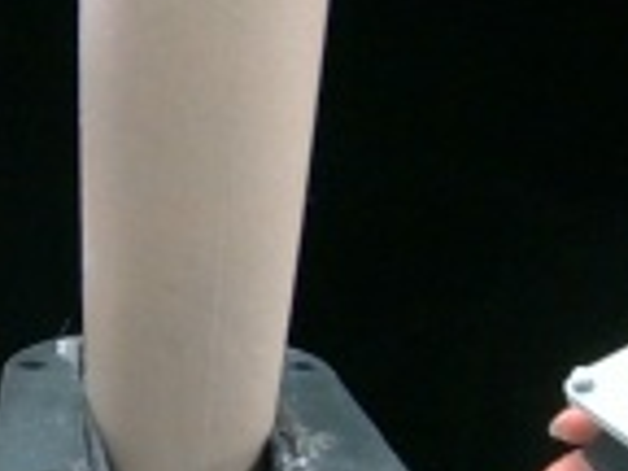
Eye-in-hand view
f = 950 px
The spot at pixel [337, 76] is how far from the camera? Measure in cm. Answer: 115.2 cm.
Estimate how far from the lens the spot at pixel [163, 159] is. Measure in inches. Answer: 3.0 in.
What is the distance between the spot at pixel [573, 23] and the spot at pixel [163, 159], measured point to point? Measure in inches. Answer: 42.5 in.
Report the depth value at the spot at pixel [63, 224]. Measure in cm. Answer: 125.8 cm.
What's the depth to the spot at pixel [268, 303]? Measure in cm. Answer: 8.4 cm.
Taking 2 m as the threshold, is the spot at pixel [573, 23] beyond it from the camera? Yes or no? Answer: No.
